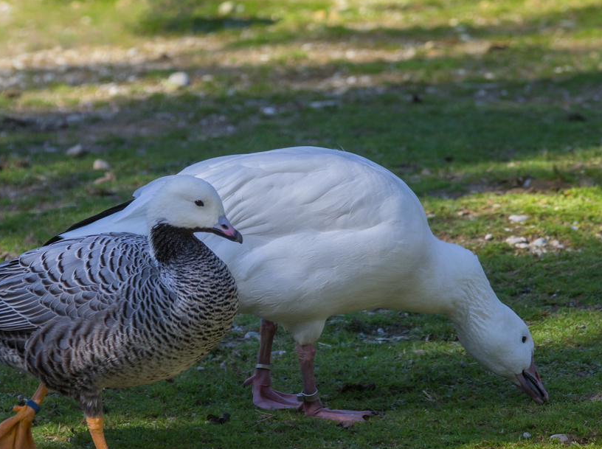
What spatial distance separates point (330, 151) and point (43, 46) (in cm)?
1600

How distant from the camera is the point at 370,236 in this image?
10.4m

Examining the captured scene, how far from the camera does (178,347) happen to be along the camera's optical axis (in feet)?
30.0

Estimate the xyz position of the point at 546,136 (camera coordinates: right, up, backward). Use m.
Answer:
(2.25, 0.81, -19.00)

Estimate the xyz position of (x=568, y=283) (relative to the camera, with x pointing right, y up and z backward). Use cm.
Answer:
(175, -39, -1354)

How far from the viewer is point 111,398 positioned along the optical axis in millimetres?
11539

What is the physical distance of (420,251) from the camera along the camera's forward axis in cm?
1064

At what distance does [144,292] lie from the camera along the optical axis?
9.14m

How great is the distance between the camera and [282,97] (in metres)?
22.0

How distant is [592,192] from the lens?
1605cm

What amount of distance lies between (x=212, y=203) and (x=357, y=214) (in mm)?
1502

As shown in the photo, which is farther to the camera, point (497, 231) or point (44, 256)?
point (497, 231)

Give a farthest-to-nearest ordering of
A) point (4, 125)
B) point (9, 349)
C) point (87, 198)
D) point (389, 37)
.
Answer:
point (389, 37)
point (4, 125)
point (87, 198)
point (9, 349)

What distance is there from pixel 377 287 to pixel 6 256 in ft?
15.7

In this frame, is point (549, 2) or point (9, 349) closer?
point (9, 349)

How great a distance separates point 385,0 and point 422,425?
741 inches

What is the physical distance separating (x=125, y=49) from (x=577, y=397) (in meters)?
16.1

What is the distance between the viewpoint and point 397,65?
23844 mm

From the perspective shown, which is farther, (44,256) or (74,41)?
(74,41)

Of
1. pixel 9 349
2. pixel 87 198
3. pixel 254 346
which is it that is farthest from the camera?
pixel 87 198

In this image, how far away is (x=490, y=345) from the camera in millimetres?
10880

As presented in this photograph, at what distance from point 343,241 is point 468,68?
1351 centimetres

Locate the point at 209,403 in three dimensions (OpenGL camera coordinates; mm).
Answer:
(-505, -986, -11339)
